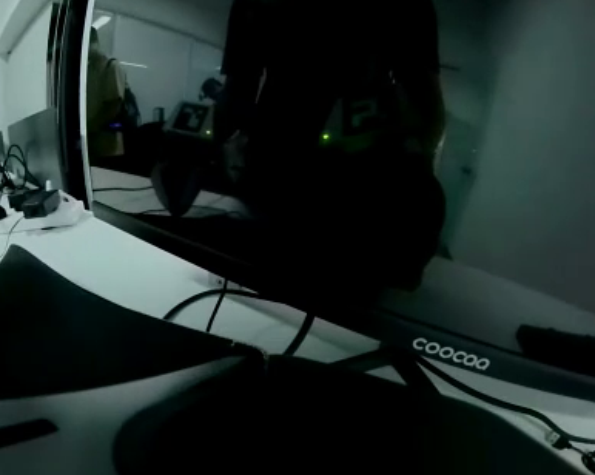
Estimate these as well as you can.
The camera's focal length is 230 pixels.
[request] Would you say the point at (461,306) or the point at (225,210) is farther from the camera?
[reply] The point at (225,210).
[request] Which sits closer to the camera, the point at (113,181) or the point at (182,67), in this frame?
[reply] The point at (182,67).
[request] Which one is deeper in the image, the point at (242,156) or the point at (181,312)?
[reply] The point at (181,312).
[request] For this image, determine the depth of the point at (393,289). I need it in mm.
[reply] 106 mm.
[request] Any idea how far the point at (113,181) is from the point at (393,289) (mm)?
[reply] 217 mm.
